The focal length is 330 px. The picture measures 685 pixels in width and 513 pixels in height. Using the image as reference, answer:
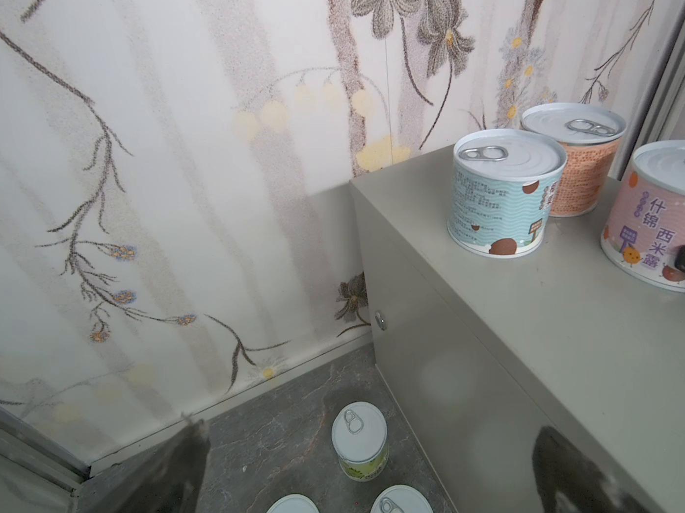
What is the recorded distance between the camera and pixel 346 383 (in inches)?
22.48

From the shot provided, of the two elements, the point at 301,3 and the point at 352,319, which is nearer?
the point at 301,3

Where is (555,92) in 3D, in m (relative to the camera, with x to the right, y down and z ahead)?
(0.375, -0.270, 0.543)

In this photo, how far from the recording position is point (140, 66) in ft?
1.092

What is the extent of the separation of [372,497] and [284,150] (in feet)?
1.456

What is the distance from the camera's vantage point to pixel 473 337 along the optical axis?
218 millimetres

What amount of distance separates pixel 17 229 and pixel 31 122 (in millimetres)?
108

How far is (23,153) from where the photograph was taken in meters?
0.336

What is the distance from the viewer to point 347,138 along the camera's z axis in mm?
451

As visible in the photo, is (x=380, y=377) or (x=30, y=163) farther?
(x=380, y=377)

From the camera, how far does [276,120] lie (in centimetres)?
40.6

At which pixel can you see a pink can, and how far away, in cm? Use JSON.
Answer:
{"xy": [681, 229], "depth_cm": 17.3}

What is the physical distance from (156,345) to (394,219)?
0.413 meters

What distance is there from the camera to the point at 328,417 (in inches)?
20.98

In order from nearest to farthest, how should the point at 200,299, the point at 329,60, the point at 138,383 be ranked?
the point at 329,60, the point at 200,299, the point at 138,383

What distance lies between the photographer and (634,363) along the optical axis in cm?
16.4

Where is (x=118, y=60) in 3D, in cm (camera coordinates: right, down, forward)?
(-21.0, -17.4, 32.4)

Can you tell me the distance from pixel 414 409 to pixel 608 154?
0.347 m
